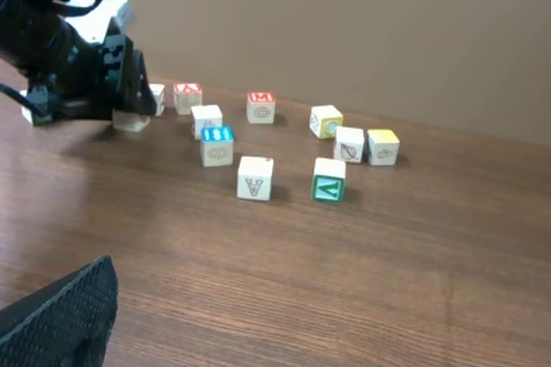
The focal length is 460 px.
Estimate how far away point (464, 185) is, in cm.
51.0
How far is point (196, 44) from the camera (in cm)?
64.0
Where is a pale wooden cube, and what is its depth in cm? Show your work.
Position in the image: (218, 136)
Endpoints: (217, 128), (217, 165)
Size in the image = 165 - 128 = 37 px
True size ~ 3.9 cm
Depth = focal length * true size / size in the image = 460 * 3.9 / 37 = 48.5 cm
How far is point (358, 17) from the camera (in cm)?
59.4
